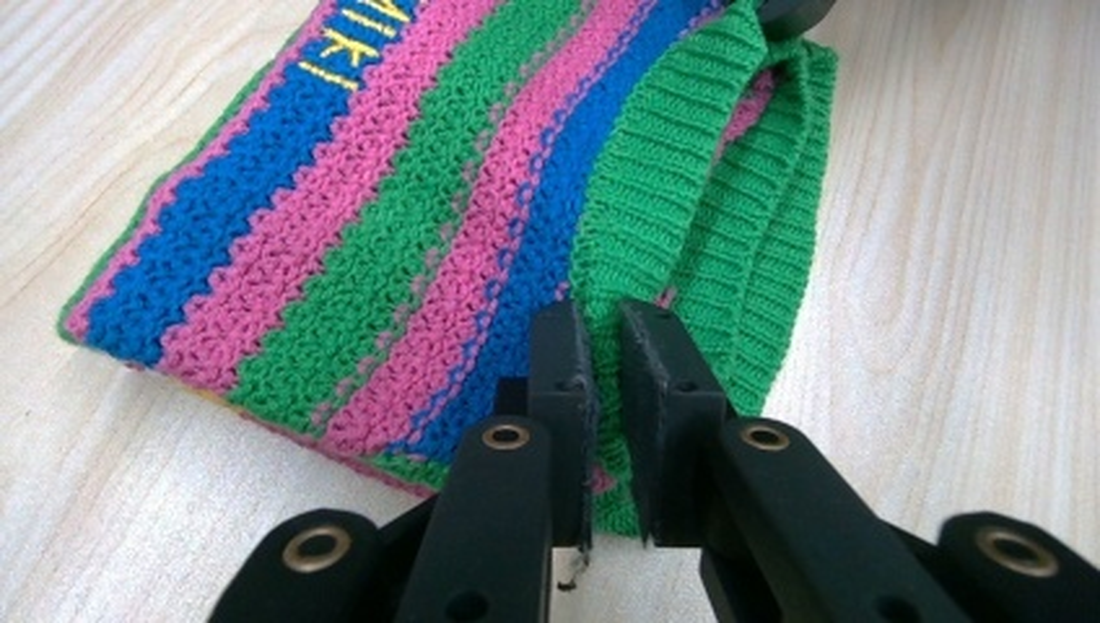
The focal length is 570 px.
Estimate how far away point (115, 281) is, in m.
0.083
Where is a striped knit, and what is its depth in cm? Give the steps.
Pixel: (478, 159)
Opposite edges: (191, 155), (801, 293)
Apparent size = √((801 − 191)² + (293 − 155)²) = 625 px
True size ≈ 11.8 cm
Depth = focal length × true size ÷ apparent size = 570 × 11.8 ÷ 625 = 10.8 cm
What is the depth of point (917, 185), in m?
0.158
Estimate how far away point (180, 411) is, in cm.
11.9
